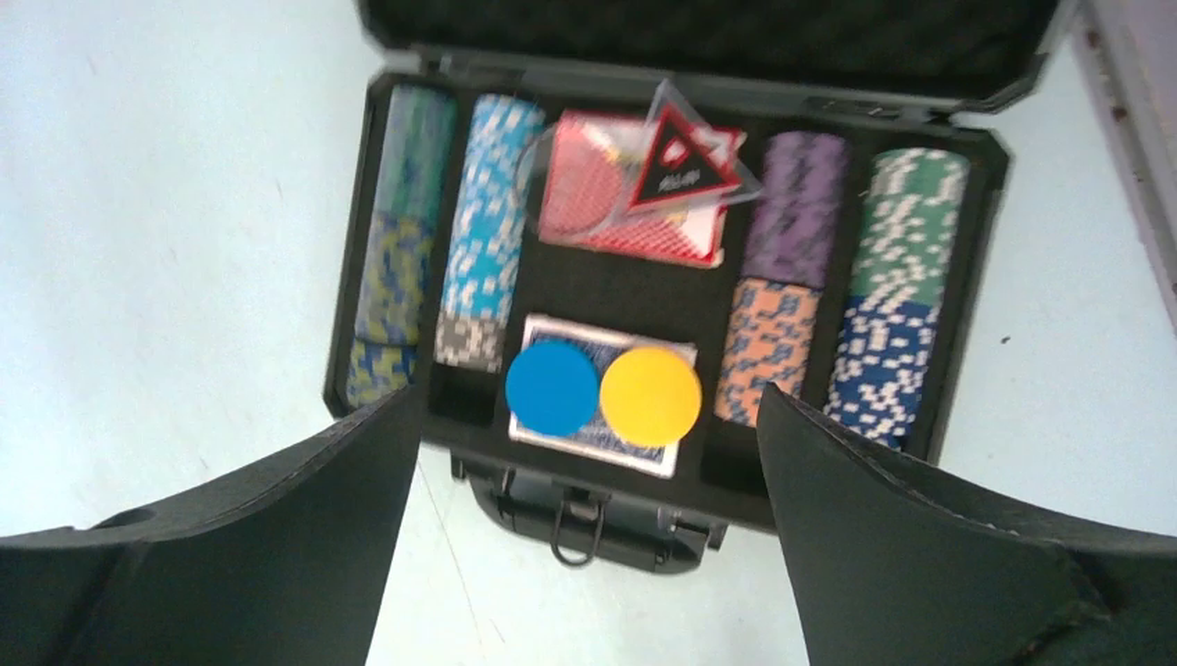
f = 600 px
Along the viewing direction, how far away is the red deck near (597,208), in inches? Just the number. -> 11.9
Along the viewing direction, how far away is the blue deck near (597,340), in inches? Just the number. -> 12.1
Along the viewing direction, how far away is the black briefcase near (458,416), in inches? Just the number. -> 13.3
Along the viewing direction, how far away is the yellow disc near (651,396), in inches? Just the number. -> 11.7
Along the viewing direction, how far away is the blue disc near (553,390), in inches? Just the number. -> 12.2
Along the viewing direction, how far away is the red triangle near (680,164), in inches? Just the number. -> 11.2
